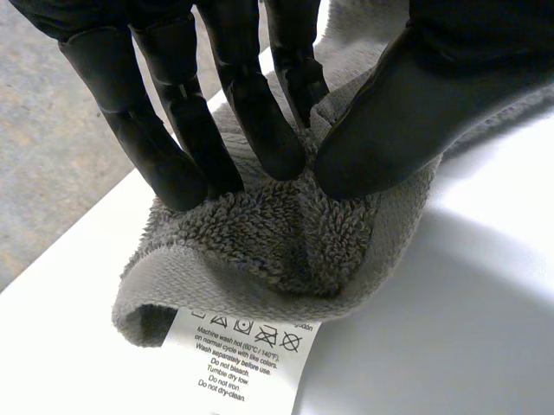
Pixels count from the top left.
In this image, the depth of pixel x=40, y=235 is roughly 55.5 centimeters.
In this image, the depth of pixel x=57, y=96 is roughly 51.5 centimeters.
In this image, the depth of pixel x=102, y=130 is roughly 55.5 centimeters.
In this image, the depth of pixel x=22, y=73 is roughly 49.0 centimeters.
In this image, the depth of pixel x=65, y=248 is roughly 48.2 centimeters.
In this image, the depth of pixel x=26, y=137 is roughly 51.3 centimeters.
